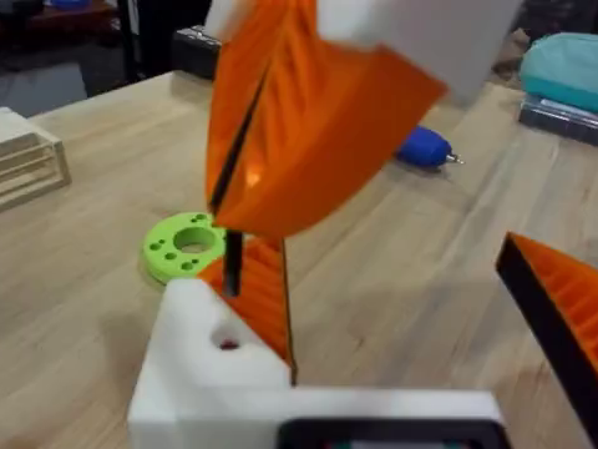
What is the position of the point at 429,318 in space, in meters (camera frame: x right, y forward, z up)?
(0.110, 0.387, -0.080)

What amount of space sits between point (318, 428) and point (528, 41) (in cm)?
161.1

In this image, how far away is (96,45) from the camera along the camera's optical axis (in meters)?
3.287

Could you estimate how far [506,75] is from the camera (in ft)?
5.037

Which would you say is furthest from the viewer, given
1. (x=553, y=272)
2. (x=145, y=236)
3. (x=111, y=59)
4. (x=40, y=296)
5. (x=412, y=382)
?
(x=111, y=59)

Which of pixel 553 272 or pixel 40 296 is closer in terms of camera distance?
pixel 553 272

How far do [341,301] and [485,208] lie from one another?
243 mm

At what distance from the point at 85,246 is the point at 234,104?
0.350 meters

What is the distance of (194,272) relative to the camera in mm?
372

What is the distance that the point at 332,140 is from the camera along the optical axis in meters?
0.083

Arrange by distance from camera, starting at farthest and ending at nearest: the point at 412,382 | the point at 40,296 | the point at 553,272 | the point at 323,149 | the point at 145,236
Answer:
the point at 145,236 → the point at 40,296 → the point at 412,382 → the point at 553,272 → the point at 323,149

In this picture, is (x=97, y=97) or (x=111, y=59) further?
(x=111, y=59)

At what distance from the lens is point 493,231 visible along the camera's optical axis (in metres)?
0.498

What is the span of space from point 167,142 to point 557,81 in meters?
0.601

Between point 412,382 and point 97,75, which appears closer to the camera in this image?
point 412,382

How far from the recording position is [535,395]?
33.7cm

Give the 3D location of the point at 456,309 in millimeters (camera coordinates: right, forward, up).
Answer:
(137, 398, -74)

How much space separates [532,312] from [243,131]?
11.9 centimetres

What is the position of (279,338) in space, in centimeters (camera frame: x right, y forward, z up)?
(-0.7, 15.9, -4.0)

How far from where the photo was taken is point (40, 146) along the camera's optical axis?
1.498ft

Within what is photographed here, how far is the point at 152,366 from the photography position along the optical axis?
0.441 ft

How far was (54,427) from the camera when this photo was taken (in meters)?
0.281

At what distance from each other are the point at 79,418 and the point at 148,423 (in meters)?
0.215
